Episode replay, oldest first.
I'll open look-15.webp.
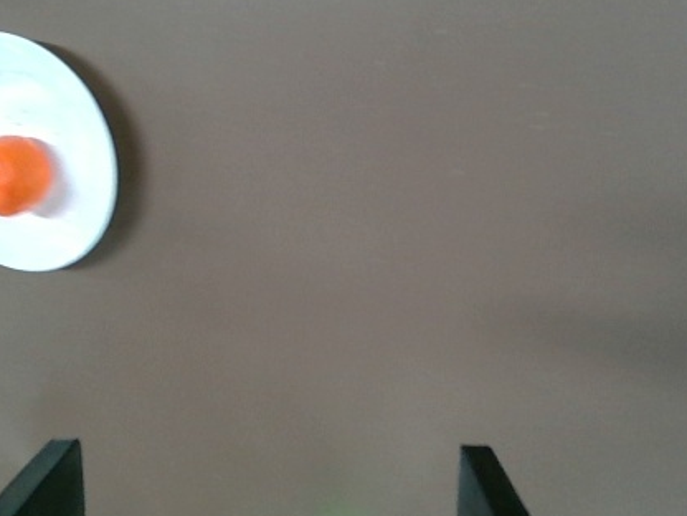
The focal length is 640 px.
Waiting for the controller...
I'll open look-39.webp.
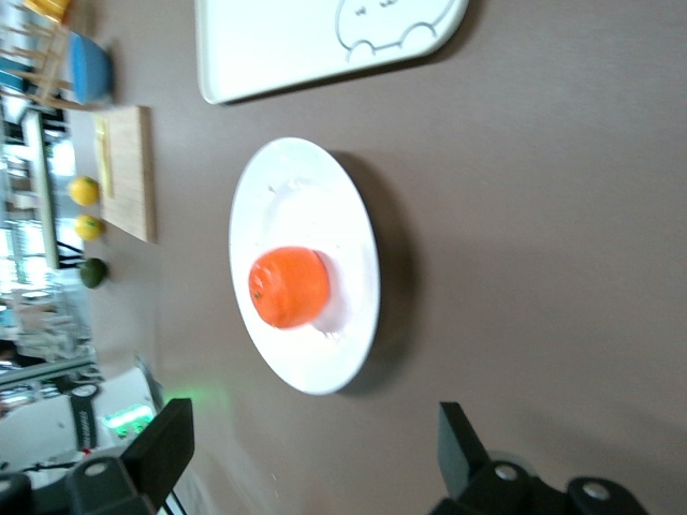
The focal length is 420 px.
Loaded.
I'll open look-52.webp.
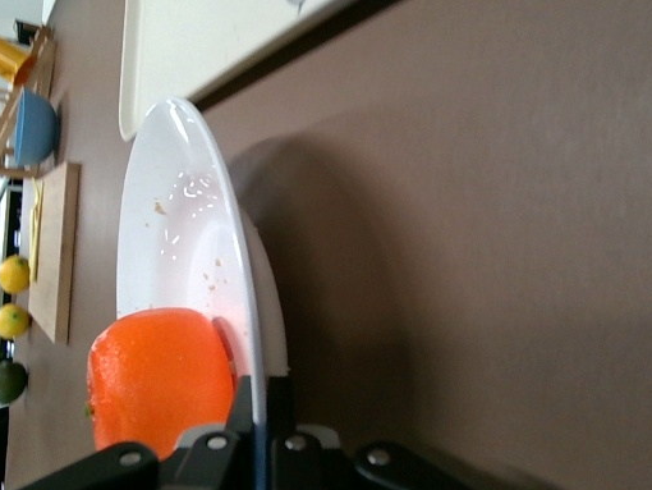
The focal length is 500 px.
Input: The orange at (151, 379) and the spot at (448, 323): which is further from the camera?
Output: orange at (151, 379)
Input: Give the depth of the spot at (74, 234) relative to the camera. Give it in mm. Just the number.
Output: 627
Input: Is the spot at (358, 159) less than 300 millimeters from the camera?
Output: yes
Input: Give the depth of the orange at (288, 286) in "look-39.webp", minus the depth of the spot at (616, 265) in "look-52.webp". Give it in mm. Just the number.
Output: 237
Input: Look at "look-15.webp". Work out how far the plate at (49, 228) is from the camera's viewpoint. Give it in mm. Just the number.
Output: 615
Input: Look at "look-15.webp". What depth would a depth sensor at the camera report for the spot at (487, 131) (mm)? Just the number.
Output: 508
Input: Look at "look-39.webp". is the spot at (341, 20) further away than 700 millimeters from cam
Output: no
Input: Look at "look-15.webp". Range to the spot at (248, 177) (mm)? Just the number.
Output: 566
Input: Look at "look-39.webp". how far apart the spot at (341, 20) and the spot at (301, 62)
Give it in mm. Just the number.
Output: 60
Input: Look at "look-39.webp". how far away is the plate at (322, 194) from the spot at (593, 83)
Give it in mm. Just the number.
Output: 217
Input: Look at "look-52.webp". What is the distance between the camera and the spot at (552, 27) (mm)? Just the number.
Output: 124
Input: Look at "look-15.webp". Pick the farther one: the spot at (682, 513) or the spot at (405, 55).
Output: spot at (682, 513)
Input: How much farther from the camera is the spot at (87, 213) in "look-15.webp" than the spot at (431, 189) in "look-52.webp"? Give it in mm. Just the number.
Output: 441
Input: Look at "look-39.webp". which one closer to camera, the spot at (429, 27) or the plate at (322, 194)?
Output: spot at (429, 27)
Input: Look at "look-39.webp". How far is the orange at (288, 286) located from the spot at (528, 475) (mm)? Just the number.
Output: 264
